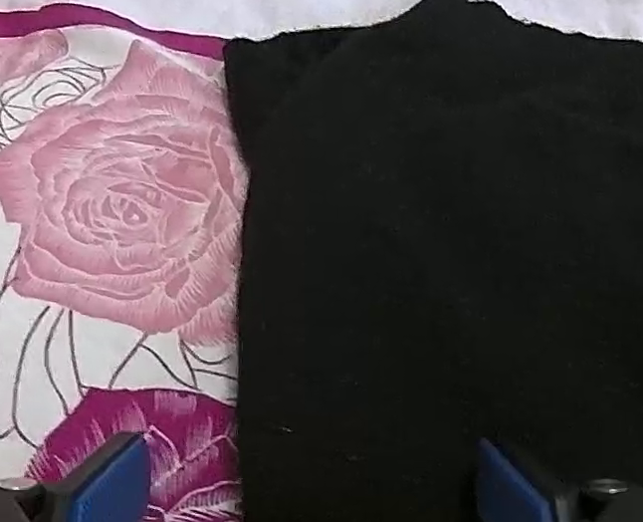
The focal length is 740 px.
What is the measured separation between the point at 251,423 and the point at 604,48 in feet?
0.81

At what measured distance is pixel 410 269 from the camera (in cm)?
21.0

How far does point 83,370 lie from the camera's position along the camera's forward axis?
185mm

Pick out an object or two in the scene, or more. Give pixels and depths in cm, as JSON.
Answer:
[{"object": "black knit garment", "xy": [564, 267], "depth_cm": 21.8}]

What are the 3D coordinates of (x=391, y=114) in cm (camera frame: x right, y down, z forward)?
(2.5, -5.2, 25.8)

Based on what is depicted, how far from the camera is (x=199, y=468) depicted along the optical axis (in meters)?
0.17

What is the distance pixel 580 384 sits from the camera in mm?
190

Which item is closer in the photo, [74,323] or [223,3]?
[74,323]

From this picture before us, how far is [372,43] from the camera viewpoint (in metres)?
0.29

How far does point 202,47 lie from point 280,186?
0.10m

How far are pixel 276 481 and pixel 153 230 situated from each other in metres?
0.09

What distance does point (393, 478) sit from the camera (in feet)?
0.56

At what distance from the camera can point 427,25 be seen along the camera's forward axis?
1.013 ft

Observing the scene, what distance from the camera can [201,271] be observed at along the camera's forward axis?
0.21 meters

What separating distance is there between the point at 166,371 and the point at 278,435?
0.120ft

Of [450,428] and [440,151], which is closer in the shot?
[450,428]

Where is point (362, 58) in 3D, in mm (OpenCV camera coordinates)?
(16, -79, 282)

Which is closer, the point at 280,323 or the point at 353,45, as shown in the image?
the point at 280,323
